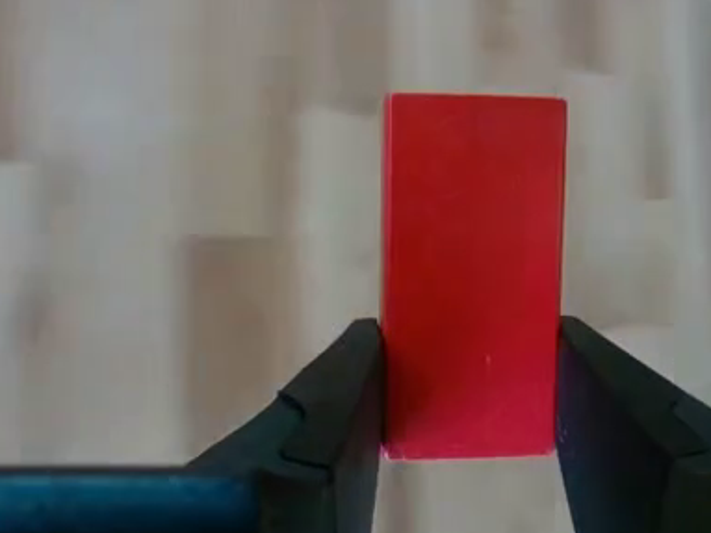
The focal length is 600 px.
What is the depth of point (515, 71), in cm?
28.1
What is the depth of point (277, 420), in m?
0.068
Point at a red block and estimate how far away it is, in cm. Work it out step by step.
Pixel: (474, 145)
Opposite edges: (467, 457), (475, 97)
Span in pixels = sqrt((475 - 467)^2 + (457 - 97)^2) = 360 px
True span: about 5.7 cm
Depth = focal length * true span / span in pixels = 600 * 5.7 / 360 = 9.5 cm
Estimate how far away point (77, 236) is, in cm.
17.6
